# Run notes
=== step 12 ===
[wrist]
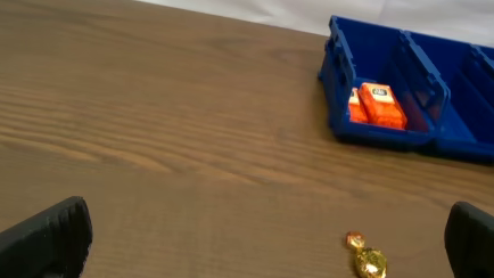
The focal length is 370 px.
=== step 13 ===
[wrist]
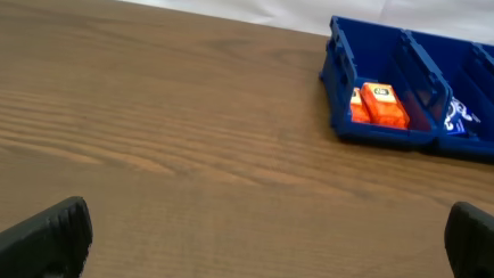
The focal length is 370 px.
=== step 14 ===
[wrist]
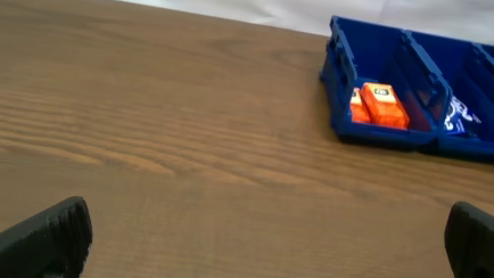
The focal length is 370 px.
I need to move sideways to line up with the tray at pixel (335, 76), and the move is 0.064 m right.
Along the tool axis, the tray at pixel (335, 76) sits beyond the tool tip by 0.316 m.
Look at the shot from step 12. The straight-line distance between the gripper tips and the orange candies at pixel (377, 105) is 0.335 m.
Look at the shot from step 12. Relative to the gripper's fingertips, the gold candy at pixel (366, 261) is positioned 0.069 m right, 0.156 m down and 0.115 m forward.
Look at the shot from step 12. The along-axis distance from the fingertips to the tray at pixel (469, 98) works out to 0.346 m.
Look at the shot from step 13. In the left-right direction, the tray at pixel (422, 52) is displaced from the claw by 0.161 m right.
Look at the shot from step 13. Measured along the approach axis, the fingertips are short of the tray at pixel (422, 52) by 0.328 m.
